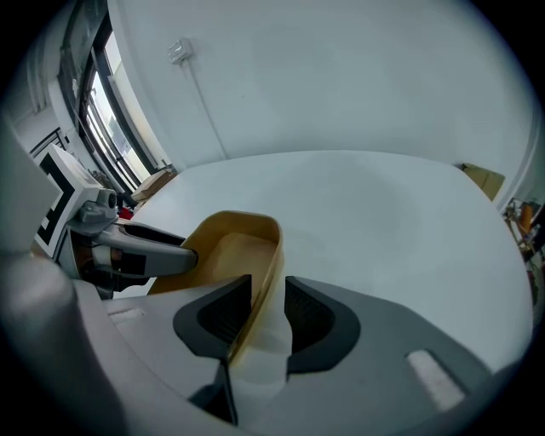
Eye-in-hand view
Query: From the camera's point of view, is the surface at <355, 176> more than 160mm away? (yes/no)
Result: yes
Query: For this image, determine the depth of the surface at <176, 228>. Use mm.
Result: I'd estimate 263mm.
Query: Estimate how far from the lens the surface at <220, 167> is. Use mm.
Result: 447mm from the camera.
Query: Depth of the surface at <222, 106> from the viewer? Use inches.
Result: That's 14.2in.
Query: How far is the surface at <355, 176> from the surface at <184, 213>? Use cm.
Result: Roughly 40.5cm.
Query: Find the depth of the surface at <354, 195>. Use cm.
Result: I'd say 19.1cm.
